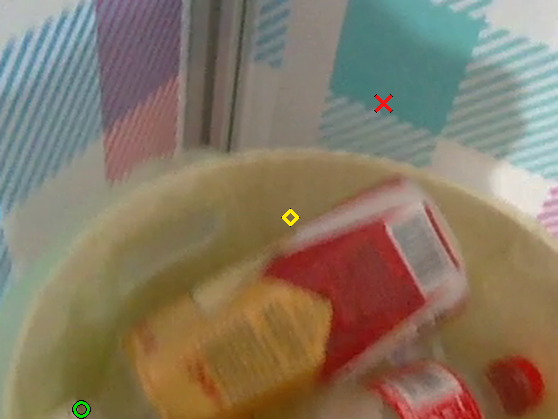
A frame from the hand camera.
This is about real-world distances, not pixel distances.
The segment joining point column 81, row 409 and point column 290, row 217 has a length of 6.0 inches.
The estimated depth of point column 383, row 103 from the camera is 18.2 inches.
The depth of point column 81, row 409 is 10.3 inches.
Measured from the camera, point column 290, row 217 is 14.3 inches away.
